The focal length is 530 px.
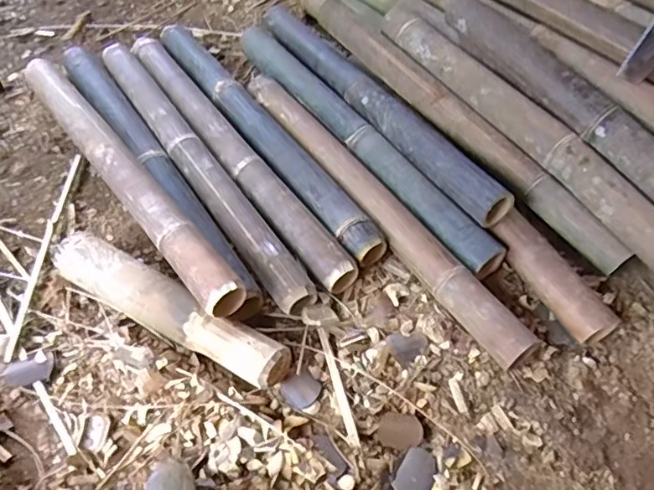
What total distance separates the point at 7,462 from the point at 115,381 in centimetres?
15.2

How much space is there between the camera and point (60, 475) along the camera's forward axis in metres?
0.627

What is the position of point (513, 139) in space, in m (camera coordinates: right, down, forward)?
(0.286, -0.162, 0.818)

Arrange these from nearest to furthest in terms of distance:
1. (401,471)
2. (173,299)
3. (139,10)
(401,471) < (173,299) < (139,10)

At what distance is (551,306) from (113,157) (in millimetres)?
663

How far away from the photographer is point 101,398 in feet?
2.201

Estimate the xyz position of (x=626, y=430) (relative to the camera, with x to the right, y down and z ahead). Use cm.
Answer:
(37.8, 23.5, 66.0)

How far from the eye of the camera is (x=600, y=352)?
716mm

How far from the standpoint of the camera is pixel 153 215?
2.383ft

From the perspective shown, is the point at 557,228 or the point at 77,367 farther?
the point at 557,228

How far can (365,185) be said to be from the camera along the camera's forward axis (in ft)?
2.628

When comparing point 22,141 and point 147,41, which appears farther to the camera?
point 147,41

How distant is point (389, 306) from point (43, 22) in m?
0.976

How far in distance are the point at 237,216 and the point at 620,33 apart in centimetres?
59.7

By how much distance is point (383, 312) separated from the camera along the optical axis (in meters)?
0.728

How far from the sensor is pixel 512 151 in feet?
2.661

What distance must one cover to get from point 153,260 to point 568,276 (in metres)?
0.597

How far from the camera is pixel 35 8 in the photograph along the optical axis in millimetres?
1172

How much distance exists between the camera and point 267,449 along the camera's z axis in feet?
2.056

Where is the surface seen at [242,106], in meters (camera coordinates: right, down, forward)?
(-0.144, -0.236, 0.915)

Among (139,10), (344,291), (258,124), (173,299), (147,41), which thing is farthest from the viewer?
(139,10)

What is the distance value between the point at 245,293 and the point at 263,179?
0.219 m
